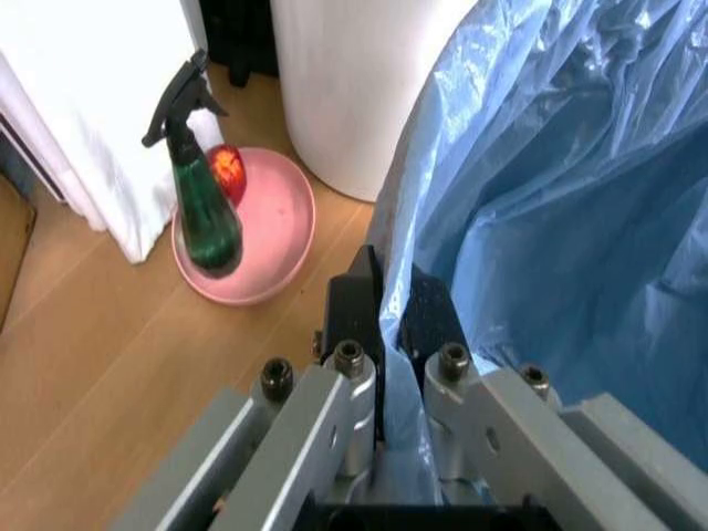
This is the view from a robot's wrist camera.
Query: closer to camera: the blue bag near <553, 199> or the pink dish near <267, 237>?
(A) the blue bag
(B) the pink dish
Result: A
Query: Could you figure out which of the spot at pixel <235, 462> and the spot at pixel <386, 141> is farther away?
(A) the spot at pixel <386, 141>
(B) the spot at pixel <235, 462>
Result: A
Query: How far would I have to move to get from the green spray bottle near <205, 210> to the spot at pixel <235, 462> in a straight line?
(A) 410 millimetres
(B) 666 millimetres
(C) 1083 millimetres
Result: A
Query: How far into the scene is the green spray bottle near <205, 210>, counting from the camera?
(A) 206 millimetres
(B) 95 millimetres
(C) 446 millimetres
Result: C
